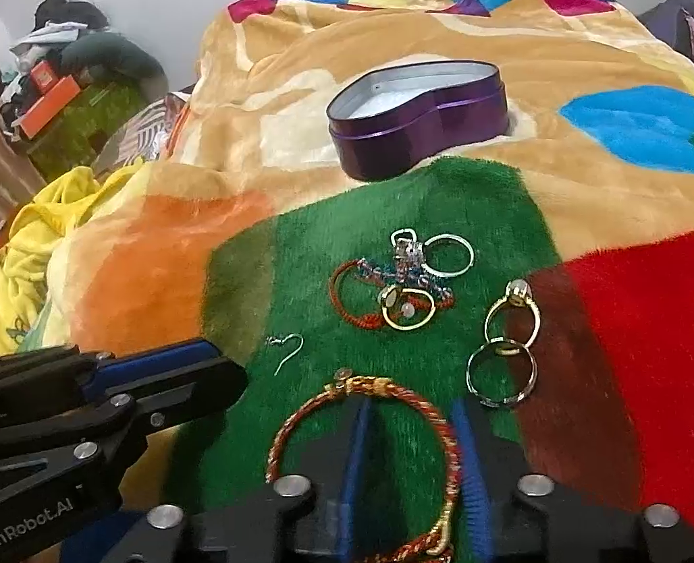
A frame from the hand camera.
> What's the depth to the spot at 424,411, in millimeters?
Depth: 114 millimeters.
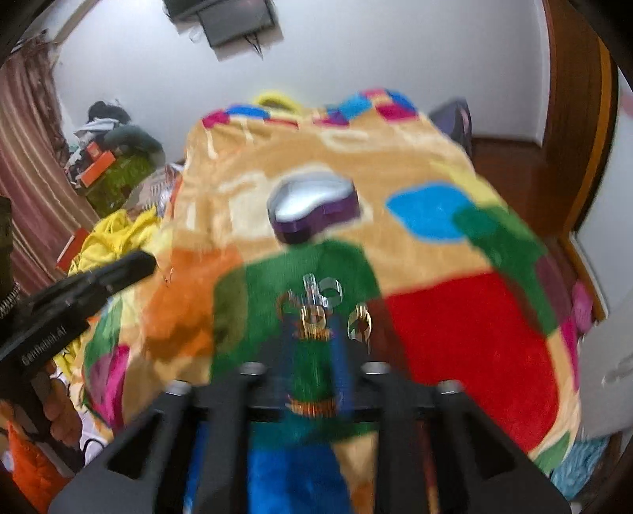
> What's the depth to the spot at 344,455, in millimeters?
Depth: 116 millimeters.
